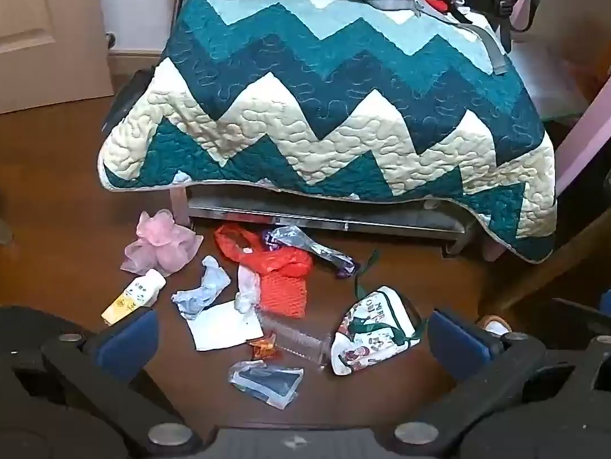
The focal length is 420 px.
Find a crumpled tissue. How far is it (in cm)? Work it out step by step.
Location: (203, 294)
Edge pixels: (180, 313), (220, 266)
Size in the image = sqrt((220 - 180)^2 + (313 - 266)^2) = 62 px
Real size: about 11.6 cm
Distance from the camera = focal length * real size / size in the image = 420 * 11.6 / 62 = 78.6 cm
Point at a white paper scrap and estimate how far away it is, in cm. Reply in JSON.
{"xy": [220, 325], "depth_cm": 72.6}
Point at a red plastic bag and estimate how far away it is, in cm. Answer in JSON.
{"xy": [276, 269], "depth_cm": 77.9}
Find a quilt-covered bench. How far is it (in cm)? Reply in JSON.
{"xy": [327, 106], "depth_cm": 53.7}
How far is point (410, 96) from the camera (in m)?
0.572
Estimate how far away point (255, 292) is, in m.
0.761
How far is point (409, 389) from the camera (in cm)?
71.3
